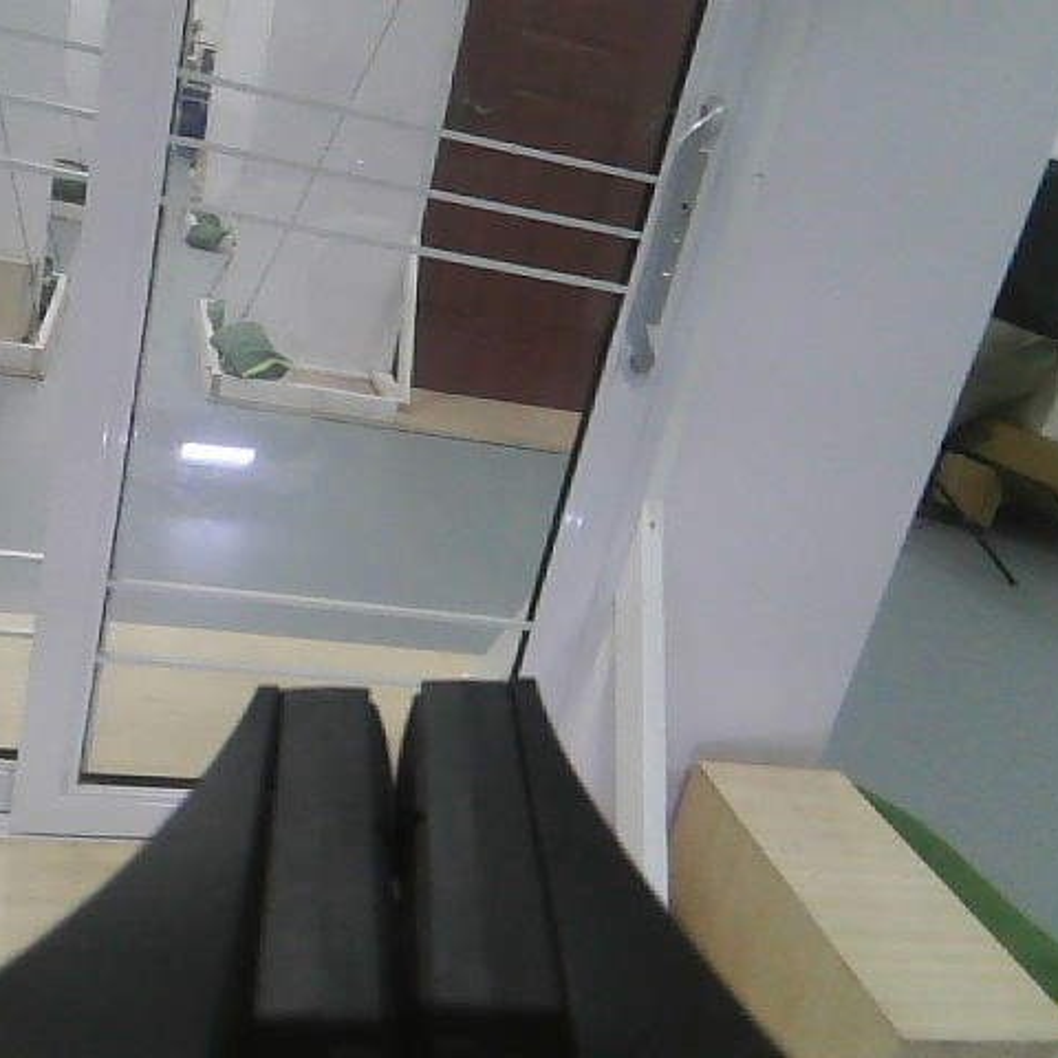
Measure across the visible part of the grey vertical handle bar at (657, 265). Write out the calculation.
Physical span ≈ 32.5 cm
Edges: (629, 366), (705, 99)
Span in the image = √((705 − 629)² + (366 − 99)²) = 278 px
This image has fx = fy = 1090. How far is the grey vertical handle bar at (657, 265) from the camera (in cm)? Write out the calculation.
Depth = focal length × physical span / span in the image = 1090 × 32.5 / 278 = 127.4 cm
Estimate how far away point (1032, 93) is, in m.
1.349
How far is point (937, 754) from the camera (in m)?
2.219
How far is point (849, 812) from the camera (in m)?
1.472
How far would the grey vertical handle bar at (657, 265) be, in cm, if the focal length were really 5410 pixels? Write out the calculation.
Depth = focal length × physical span / span in the image = 5410 × 32.5 / 278 = 632.5 cm
